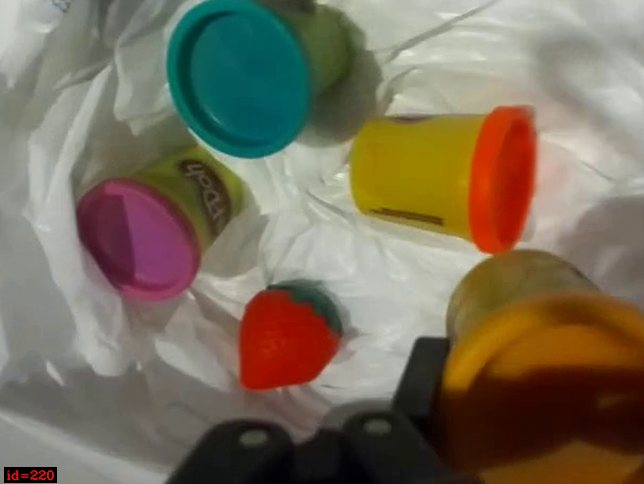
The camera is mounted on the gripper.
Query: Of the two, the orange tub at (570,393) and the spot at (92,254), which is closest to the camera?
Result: orange tub at (570,393)
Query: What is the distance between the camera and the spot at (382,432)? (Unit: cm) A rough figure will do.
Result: 12
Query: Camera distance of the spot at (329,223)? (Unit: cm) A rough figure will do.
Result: 32
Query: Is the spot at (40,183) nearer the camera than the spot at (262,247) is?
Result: yes
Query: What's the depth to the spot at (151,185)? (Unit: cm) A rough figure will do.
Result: 30
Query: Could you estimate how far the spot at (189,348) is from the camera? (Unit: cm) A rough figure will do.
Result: 35
